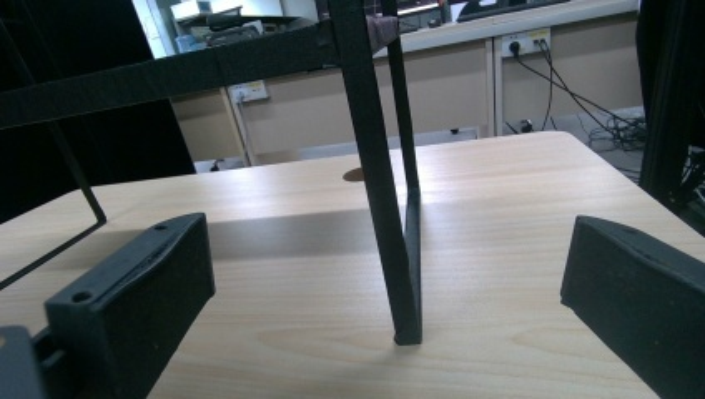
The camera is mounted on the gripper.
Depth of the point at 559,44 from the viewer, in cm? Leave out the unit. 141.5
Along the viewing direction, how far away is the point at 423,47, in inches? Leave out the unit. 58.1
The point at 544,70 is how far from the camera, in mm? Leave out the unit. 1464
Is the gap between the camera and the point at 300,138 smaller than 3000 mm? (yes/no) yes
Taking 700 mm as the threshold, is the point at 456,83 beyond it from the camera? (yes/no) yes
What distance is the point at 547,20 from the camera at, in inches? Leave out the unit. 53.2
